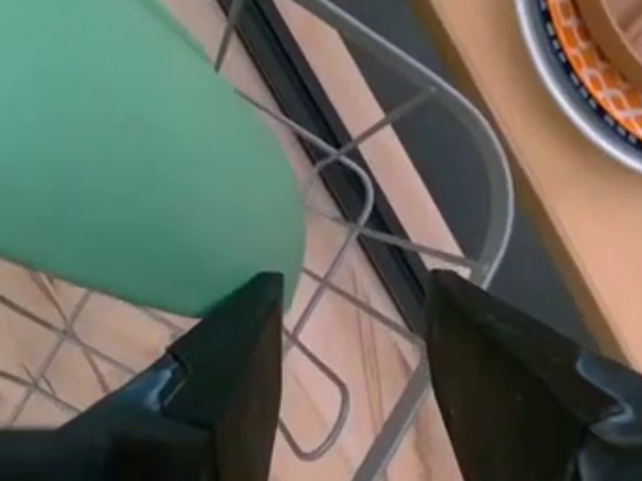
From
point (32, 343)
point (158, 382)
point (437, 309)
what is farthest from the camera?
point (32, 343)

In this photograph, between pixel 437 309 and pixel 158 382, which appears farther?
pixel 437 309

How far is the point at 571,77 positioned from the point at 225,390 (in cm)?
29.3

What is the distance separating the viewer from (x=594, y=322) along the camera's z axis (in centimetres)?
34.4

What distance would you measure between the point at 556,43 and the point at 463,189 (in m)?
0.086

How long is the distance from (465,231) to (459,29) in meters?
0.107

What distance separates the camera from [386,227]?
0.320m

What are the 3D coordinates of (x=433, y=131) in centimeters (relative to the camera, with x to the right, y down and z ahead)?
(5.9, -5.8, 32.6)

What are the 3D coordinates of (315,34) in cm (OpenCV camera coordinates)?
(-0.3, -10.6, 31.1)

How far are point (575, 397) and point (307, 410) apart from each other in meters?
0.271

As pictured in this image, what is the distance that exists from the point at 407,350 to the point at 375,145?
11.0cm

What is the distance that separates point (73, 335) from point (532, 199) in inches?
9.69

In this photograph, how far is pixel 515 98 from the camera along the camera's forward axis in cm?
32.6

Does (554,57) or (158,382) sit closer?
(158,382)

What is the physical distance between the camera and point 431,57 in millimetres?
328

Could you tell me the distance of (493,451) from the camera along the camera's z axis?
0.081 metres

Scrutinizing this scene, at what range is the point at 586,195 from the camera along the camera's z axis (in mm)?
335

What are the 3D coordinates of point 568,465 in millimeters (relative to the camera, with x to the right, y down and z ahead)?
(24, 22, 63)

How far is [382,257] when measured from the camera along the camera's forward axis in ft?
1.055

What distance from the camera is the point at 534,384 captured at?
69 millimetres

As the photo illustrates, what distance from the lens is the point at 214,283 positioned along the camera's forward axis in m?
0.099

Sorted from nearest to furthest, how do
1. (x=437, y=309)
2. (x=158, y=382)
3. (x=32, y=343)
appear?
(x=158, y=382) → (x=437, y=309) → (x=32, y=343)

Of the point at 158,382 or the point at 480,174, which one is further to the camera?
the point at 480,174
